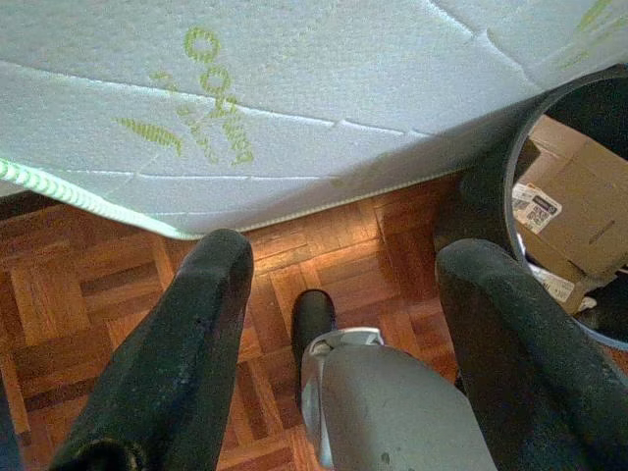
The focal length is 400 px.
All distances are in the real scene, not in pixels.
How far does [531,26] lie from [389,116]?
101 millimetres

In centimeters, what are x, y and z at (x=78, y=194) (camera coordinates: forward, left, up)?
(26.0, 15.5, 2.6)

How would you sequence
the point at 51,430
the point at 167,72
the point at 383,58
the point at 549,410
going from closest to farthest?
the point at 549,410 < the point at 167,72 < the point at 383,58 < the point at 51,430

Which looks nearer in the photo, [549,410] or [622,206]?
[549,410]

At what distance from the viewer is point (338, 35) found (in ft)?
0.57

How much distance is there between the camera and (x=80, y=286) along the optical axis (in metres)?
0.64

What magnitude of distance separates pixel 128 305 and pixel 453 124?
1.820 ft

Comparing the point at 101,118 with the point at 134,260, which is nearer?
the point at 101,118

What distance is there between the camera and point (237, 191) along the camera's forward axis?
1.186 ft

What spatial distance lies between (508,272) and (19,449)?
2.632 feet

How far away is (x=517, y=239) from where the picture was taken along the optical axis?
1.264 ft

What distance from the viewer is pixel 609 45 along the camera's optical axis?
30.7cm

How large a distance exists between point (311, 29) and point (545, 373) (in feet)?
0.50

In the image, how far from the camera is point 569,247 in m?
0.53

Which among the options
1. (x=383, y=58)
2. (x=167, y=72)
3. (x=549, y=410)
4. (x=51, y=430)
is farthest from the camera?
(x=51, y=430)

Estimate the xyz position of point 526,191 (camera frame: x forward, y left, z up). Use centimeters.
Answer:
(51.0, -27.5, 5.6)

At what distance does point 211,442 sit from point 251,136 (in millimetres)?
206

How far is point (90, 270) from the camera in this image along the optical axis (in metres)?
0.64

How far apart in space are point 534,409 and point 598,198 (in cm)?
54.9

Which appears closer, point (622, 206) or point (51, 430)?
point (622, 206)

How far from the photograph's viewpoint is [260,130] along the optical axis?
0.796 feet

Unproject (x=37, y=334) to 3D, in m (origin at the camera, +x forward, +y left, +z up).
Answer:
(0.633, 0.443, -0.159)

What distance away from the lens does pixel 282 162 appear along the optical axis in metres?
0.32
